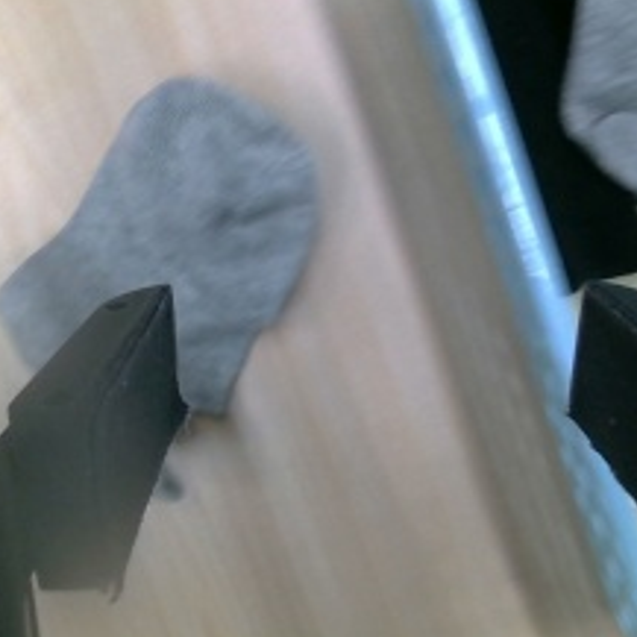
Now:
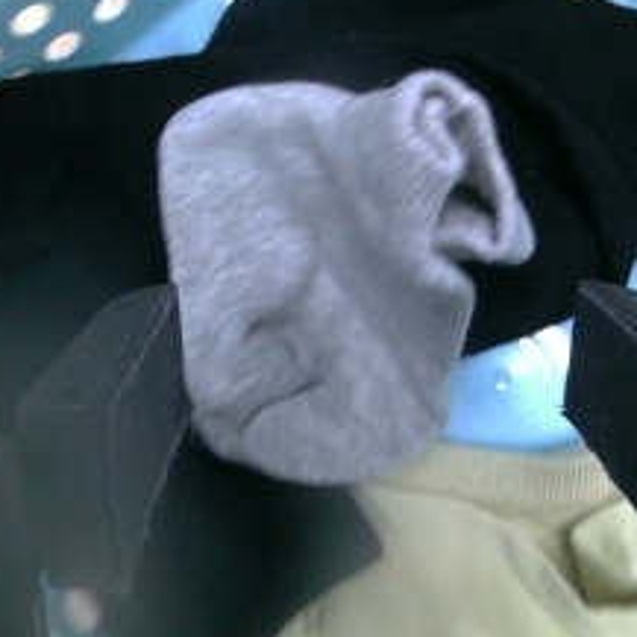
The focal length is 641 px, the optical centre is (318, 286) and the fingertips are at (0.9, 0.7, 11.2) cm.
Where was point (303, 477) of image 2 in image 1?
[627, 177]
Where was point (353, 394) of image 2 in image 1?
out of view
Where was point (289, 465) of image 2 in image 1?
[618, 165]
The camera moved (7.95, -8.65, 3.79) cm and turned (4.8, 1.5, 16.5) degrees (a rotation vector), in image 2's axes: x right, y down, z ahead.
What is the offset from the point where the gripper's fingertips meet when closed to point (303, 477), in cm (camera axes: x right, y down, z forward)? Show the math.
Same point in image 1: (627, 177)
Lens distortion: small
Without the rotation = (627, 177) rotated by (-4.8, -1.5, -16.5) degrees = (567, 154)
Parallax in y = 154 - 477 = -323 px
Pixels from centre = 154 - 286 = -132 px
Depth = (focal length * move down - pixels from centre * move ahead) / parallax = (641 * (-8.65) - (-132) * 3.79) / (-323) = (-5544.65 - (-500.28)) / (-323) = -5044.37 / (-323) = 15.6 cm
Right of the camera = (x - centre x) * depth / focal length = (303 - 318) * 15.6 / 641 = -0.4 cm
Down from the camera = (y - centre y) * depth / focal length = (477 - 286) * 15.6 / 641 = 4.6 cm
From the fingertips = (right, down, depth) - fingertips = (-0.4, 4.6, 15.6) - (0.9, 0.7, 11.2) = (-1.3, 3.9, 4.4) cm
If I closed now, would that point be between the fingertips? no
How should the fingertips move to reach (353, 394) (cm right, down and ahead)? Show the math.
Same point in image 1: out of view, so can't triangulate
Estimated depth ~ 16.2 cm
Right of the camera = (x - centre x) * depth / focal length = (353 - 318) * 16.2 / 641 = 0.9 cm
Down from the camera = (y - centre y) * depth / focal length = (394 - 286) * 16.2 / 641 = 2.7 cm
From the fingertips = (right, down, depth) - fingertips = (0.9, 2.7, 16.2) - (0.9, 0.7, 11.2) = (0.0, 2.0, 5.0) cm
If I closed now, would that point be between the fingertips? no
